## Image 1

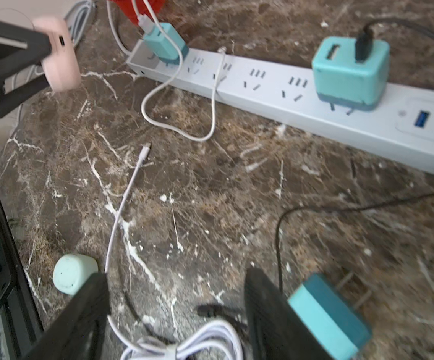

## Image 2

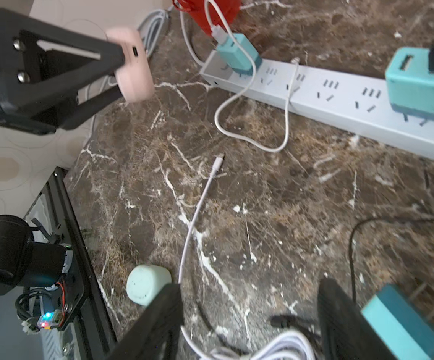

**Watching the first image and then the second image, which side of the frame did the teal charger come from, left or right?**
Left

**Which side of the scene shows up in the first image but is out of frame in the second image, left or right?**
Right

